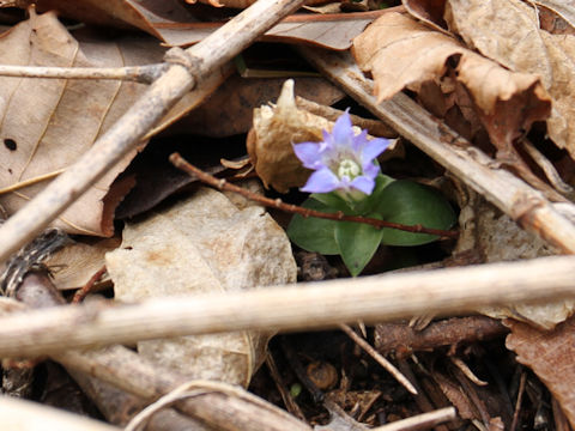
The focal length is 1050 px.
1. In this picture, how far from the camera is the pair of green leaves? Roughly is fine.
20 cm
2. Along the viewing direction, how far away is the thin twig at pixel 297,208? Roughly is fine.
19 cm
3. distance camera the fallen oak leaf at pixel 472,71
Roughly is fine.
18 cm
4. What distance is the blue flower from the camera at? Roughly is fine.
19 cm
5. Straight-line distance, the dry brown leaf at pixel 284,30 to the fallen oak leaf at pixel 472,71? Roughly is fine.
4 cm
6. In this picture, how far from the camera is the dry brown leaf at pixel 284,30? Roughly is fine.
20 cm
7. Can you estimate how far point 380,206 is from the thin twig at pixel 297,208? Roughly is fine.
2 cm
8. Give the 3D distance separating point 382,62 and the pair of green leaves at pixel 365,235. Roughly is fine.
3 cm
